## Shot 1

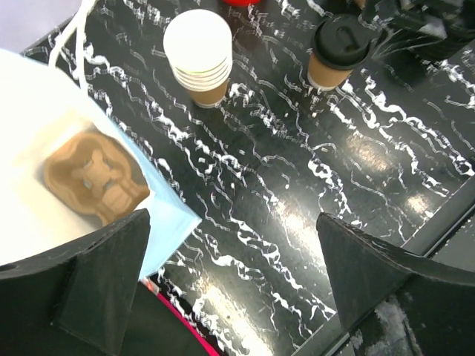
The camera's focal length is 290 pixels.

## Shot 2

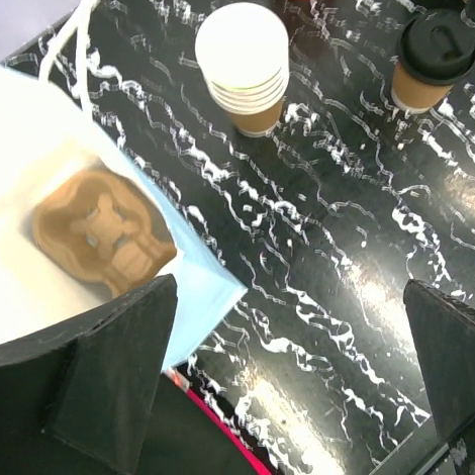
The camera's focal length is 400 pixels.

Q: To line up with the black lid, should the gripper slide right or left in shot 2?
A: right
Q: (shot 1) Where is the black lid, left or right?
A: right
